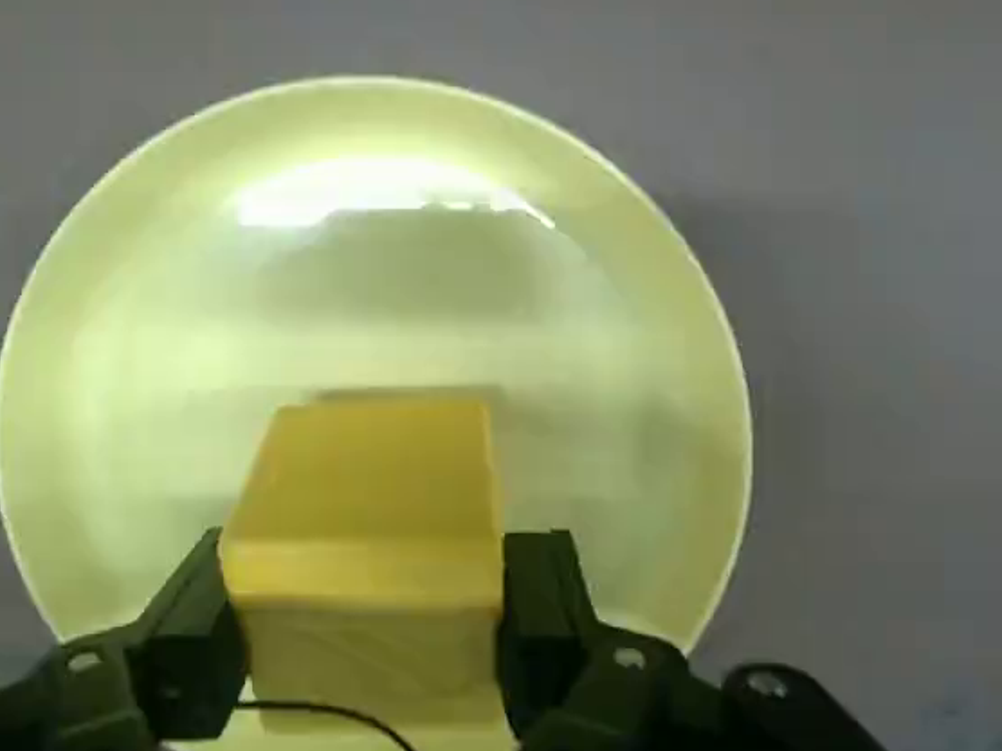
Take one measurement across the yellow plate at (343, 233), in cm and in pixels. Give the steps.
Actual span ≈ 17.6 cm
Edges: (1, 353), (738, 366)
Span in pixels = √((738 − 1)² + (366 − 353)²) = 737 px
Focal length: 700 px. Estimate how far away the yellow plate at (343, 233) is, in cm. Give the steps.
Distance from the camera = focal length × actual span ÷ span in pixels = 700 × 17.6 ÷ 737 = 16.7 cm
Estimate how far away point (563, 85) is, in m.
0.171
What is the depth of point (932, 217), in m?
0.174
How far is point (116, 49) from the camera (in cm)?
17.2
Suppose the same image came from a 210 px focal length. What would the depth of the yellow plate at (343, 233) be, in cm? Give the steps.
Distance from the camera = focal length × actual span ÷ span in pixels = 210 × 17.6 ÷ 737 = 5.0 cm
